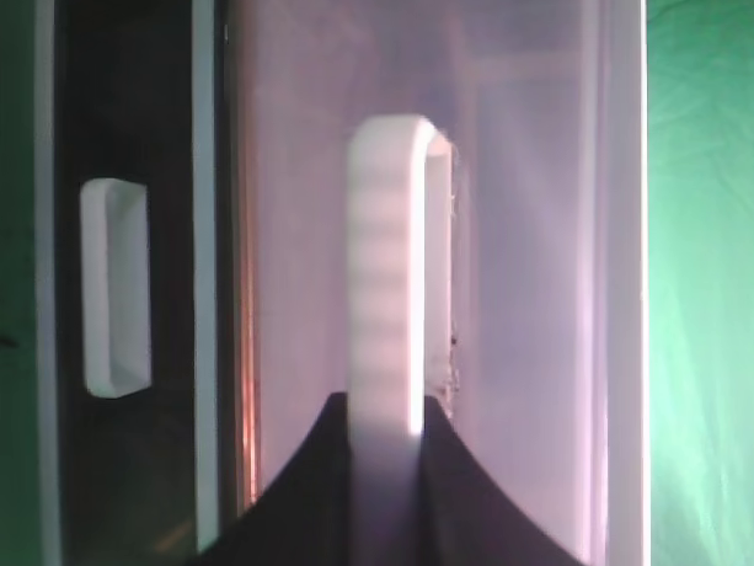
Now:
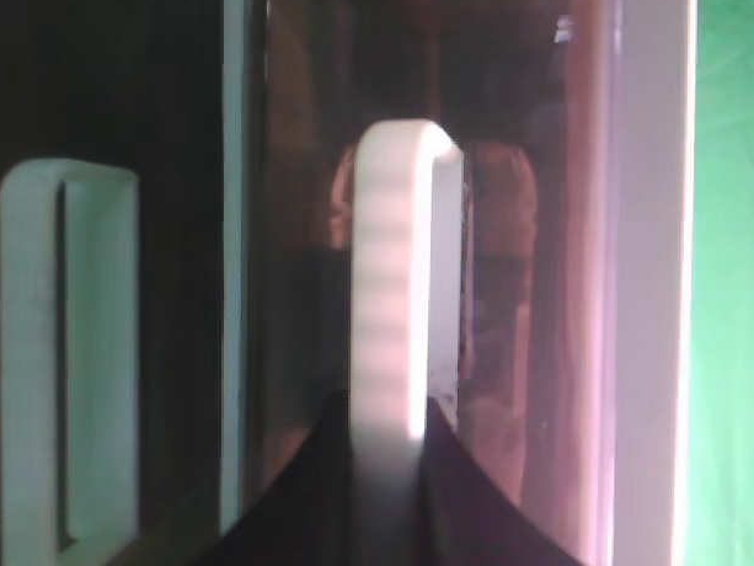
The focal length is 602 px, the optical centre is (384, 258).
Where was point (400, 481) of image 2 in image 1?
moved
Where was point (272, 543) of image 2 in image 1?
on the gripper
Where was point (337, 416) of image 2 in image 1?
on the gripper
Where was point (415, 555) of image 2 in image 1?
on the gripper
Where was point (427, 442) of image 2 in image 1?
on the gripper
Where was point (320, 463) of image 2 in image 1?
on the gripper
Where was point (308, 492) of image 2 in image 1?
on the gripper
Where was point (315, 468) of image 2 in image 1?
on the gripper
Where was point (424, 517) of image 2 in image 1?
on the gripper
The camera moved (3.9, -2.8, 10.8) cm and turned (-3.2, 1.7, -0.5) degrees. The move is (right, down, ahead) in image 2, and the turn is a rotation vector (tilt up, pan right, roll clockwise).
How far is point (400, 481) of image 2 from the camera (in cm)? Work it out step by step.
Match in image 1: it moved, so can't triangulate
Depth ≈ 9.5 cm
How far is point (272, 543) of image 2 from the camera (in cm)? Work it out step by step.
Match in image 1: it moves with the camera, so can't triangulate
Depth ≈ 6.8 cm
